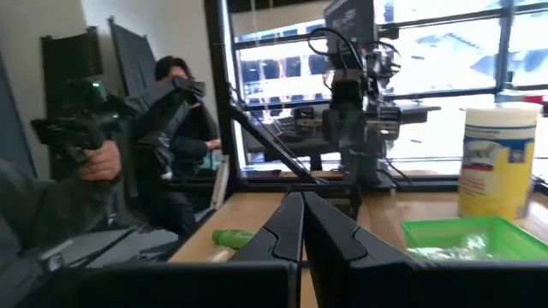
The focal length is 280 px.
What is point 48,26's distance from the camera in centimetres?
222.5

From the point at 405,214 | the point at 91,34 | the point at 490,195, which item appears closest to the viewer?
the point at 490,195

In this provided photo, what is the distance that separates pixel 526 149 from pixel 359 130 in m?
0.266

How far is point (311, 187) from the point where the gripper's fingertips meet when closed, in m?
0.538

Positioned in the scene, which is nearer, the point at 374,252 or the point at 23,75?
the point at 374,252

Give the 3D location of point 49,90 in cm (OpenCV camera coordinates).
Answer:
(-191.0, -53.2, 227.6)

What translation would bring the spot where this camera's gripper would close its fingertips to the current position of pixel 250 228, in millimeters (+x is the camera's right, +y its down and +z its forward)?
(-68, 132, 450)

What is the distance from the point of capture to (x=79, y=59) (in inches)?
87.26

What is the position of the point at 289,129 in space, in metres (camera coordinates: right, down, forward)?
(0.043, -0.097, 1.096)

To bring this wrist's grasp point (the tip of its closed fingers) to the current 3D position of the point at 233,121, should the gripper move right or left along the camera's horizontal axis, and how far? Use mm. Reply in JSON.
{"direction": "left", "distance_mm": 129}

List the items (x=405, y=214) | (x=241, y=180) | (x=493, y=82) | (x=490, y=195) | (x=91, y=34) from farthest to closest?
(x=493, y=82) → (x=91, y=34) → (x=241, y=180) → (x=405, y=214) → (x=490, y=195)

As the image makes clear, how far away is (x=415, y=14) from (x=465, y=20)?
0.535 metres

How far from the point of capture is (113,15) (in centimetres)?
240.2

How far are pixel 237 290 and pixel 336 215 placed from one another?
0.172 ft

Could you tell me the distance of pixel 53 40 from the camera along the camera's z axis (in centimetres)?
221.8

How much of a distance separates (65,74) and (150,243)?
5.094ft

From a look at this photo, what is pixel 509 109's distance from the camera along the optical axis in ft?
1.445

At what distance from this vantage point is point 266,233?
0.070m

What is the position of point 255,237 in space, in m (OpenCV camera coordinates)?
(-0.006, 0.020, 0.068)

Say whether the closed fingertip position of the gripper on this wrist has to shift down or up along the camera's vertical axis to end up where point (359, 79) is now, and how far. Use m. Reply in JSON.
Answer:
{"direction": "up", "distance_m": 0.143}

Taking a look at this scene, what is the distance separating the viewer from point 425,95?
10.516 feet

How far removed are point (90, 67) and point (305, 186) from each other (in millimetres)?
2363

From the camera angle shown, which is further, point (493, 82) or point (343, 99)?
point (493, 82)

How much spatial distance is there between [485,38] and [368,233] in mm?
3826

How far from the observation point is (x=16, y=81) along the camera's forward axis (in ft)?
7.579

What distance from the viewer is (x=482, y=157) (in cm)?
46.7

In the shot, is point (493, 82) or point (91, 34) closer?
point (91, 34)
